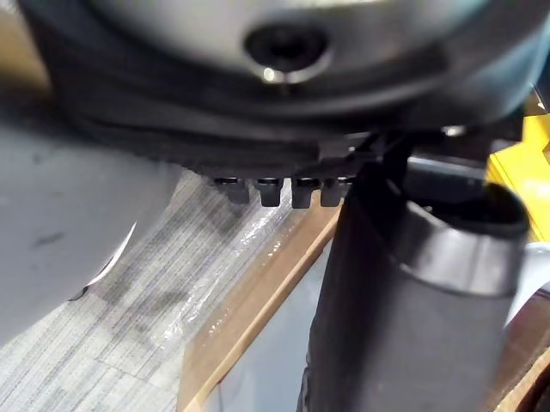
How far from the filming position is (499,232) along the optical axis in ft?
0.134

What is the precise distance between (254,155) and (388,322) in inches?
1.92

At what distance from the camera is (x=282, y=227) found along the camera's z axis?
0.675 m

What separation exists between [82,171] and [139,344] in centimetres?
81.9

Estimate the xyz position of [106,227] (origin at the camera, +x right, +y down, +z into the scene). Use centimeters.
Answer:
(-8.6, 0.3, 12.3)

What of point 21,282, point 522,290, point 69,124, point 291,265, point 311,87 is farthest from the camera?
point 291,265

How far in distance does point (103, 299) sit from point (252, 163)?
78.0 centimetres

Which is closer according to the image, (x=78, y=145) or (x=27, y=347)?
(x=78, y=145)

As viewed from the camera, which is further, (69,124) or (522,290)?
(522,290)

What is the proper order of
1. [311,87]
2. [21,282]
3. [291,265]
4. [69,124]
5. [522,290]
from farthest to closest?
[291,265] → [522,290] → [21,282] → [69,124] → [311,87]

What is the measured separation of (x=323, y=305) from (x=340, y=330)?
17 millimetres

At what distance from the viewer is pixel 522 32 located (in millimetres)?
35

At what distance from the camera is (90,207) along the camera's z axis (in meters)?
0.104

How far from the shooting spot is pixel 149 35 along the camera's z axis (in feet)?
0.129

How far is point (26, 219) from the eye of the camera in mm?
84

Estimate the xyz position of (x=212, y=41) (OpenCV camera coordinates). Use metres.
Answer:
(-0.012, -0.028, 0.040)

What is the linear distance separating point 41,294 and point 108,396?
0.907 meters

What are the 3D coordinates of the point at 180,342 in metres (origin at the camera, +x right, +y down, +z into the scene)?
(-0.319, 0.363, 0.768)

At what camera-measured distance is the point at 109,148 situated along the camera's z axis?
8.9 cm

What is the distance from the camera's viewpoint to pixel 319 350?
7.6 cm

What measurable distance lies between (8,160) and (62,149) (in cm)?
1.4

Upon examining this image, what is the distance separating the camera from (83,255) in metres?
0.122

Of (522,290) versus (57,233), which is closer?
(57,233)
